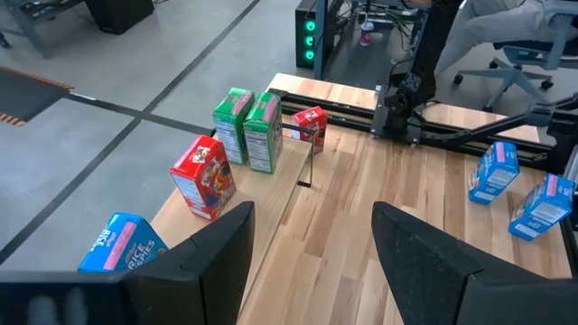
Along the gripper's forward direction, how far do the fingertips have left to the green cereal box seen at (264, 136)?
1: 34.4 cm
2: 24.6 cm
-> 1: 34.4 cm
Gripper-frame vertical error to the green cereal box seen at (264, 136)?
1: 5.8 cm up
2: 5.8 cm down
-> 2: 5.8 cm down
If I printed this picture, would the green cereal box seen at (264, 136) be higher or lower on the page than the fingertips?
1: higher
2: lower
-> 1: higher
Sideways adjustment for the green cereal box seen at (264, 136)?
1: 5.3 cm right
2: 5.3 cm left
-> 2: 5.3 cm left
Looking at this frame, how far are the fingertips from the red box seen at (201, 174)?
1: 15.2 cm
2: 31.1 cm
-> 2: 31.1 cm
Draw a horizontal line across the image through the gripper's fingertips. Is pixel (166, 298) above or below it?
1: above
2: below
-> 2: below
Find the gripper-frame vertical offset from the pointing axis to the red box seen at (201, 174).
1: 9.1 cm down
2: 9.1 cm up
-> 1: 9.1 cm down
